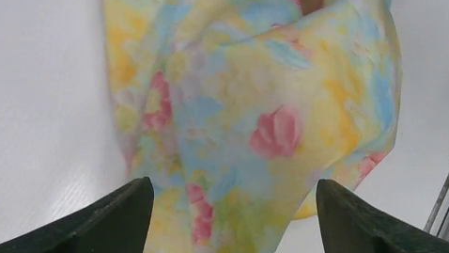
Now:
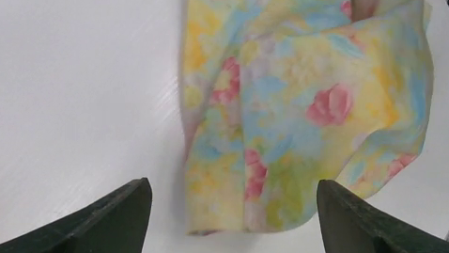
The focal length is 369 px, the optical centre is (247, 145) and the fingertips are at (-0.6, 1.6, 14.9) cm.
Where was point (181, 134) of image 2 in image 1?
[121, 160]
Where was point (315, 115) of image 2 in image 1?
[259, 144]
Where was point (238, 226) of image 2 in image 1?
out of view
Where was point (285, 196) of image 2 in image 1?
[236, 239]
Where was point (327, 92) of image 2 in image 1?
[271, 116]
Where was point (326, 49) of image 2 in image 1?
[265, 60]
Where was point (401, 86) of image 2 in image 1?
[361, 93]
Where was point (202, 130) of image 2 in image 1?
[138, 161]
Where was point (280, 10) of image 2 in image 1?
[213, 3]
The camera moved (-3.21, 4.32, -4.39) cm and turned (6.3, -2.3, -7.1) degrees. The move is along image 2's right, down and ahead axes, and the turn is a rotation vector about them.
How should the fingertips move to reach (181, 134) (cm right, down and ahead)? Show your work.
Same point in image 1: (121, 160)
Lens distortion: small
Corrected for the turn = (121, 160) rotated by (-6.3, 2.3, 7.1) degrees = (133, 186)
Parallax in y = 186 − 134 = 52 px
Pixels from centre = 186 − 145 = 41 px
Depth = (focal length × move down − pixels from centre × move ahead) / parallax = (369 × 4.32 − 41 × (-4.39)) / 52 = (1594.08 − (-179.99)) / 52 = 1774.07 / 52 = 34.1 cm
Right of the camera = (x − centre x) × depth / focal length = (181 − 247) × 34.1 / 369 = -6.1 cm
Down from the camera = (y − centre y) × depth / focal length = (134 − 145) × 34.1 / 369 = -1.0 cm
From the fingertips = (right, down, depth) − fingertips = (-6.1, -1.0, 34.1) − (-0.6, 1.6, 14.9) = (-5.5, -2.6, 19.2) cm
Between the fingers? no
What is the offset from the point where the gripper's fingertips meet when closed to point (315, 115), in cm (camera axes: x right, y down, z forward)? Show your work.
Same point in image 1: (259, 144)
Lens distortion: small
Corrected for the turn = (259, 144) rotated by (-6.3, 2.3, 7.1) degrees = (271, 187)
Parallax in y = 187 − 115 = 72 px
Pixels from centre = 187 − 145 = 42 px
Depth = (focal length × move down − pixels from centre × move ahead) / parallax = (369 × 4.32 − 42 × (-4.39)) / 72 = (1594.08 − (-184.38)) / 72 = 1778.46 / 72 = 24.7 cm
Right of the camera = (x − centre x) × depth / focal length = (315 − 247) × 24.7 / 369 = 4.6 cm
Down from the camera = (y − centre y) × depth / focal length = (115 − 145) × 24.7 / 369 = -2.0 cm
From the fingertips = (right, down, depth) − fingertips = (4.6, -2.0, 24.7) − (-0.6, 1.6, 14.9) = (5.2, -3.6, 9.8) cm
Between the fingers? no
